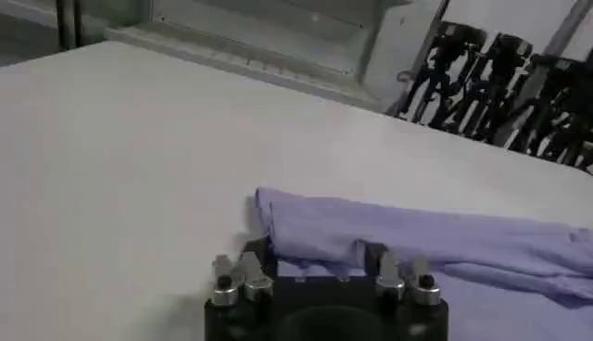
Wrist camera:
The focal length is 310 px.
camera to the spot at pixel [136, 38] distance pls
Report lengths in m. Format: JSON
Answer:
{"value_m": 0.92}
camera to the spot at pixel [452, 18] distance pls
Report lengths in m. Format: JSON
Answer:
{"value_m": 1.50}
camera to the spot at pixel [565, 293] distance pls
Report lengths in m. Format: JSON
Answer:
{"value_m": 0.26}
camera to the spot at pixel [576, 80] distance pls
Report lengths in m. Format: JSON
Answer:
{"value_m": 1.23}
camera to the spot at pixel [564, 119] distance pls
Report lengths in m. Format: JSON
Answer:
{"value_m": 1.30}
